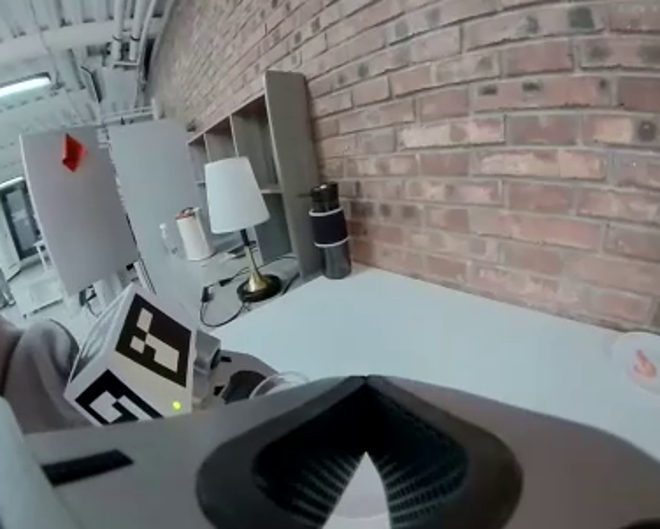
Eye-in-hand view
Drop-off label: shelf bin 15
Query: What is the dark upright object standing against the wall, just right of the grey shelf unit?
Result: A black bottle or tumbler
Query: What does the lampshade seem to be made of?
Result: It looks like white fabric.
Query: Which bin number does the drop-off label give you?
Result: The label gives bin number 15.
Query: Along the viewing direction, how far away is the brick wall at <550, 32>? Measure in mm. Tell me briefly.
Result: Depth: 236 mm.
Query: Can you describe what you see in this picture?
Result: I see a white tabletop beside a brick wall, with a lamp, a dark bottle, a grey shelf unit and a cube with black-and-white markers, and part of a gripper in the foreground.
